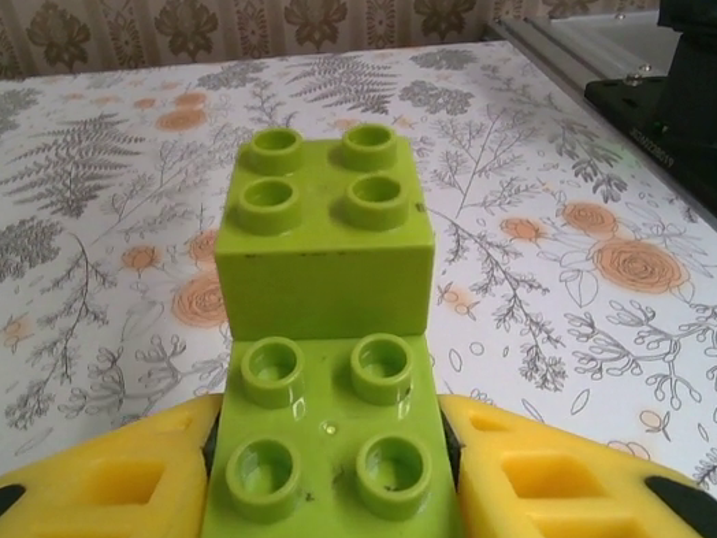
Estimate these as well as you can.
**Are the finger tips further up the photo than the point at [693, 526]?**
yes

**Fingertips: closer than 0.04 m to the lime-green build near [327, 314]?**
yes

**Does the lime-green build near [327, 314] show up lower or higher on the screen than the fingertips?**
higher

